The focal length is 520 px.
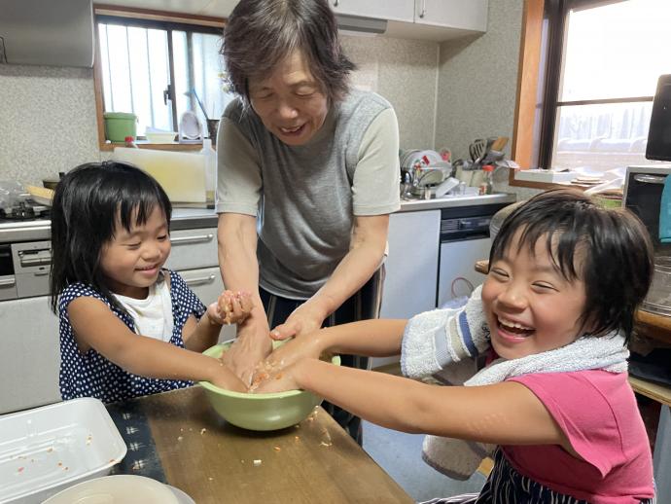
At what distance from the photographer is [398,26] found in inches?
117

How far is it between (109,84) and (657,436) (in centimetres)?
270

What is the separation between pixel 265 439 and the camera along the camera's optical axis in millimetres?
835

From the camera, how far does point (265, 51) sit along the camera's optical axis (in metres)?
1.02

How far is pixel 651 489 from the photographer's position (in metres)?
0.81

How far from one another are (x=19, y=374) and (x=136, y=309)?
4.31 ft

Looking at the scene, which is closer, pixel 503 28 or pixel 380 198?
pixel 380 198

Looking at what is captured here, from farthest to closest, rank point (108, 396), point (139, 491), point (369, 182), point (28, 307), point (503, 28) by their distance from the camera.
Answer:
point (503, 28), point (28, 307), point (369, 182), point (108, 396), point (139, 491)

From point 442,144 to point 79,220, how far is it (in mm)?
2805

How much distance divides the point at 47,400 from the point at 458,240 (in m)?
2.16

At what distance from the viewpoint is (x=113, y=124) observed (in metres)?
2.55

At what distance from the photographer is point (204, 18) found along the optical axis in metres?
2.67

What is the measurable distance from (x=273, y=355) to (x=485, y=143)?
2540mm

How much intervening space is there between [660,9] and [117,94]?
8.74 feet

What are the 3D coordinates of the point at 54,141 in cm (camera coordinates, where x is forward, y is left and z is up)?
(247, 134, 53)

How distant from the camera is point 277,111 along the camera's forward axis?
1.10m

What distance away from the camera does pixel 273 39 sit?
3.32 ft

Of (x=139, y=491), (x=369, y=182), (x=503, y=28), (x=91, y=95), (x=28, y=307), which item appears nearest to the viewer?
(x=139, y=491)

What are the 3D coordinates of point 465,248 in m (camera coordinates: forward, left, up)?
(2.98, -0.75, 0.02)

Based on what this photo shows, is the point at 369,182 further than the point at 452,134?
No

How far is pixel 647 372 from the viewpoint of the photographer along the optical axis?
5.23 feet

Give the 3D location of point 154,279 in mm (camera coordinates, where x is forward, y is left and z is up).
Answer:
(1129, 395, -60)

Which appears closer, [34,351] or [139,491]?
[139,491]
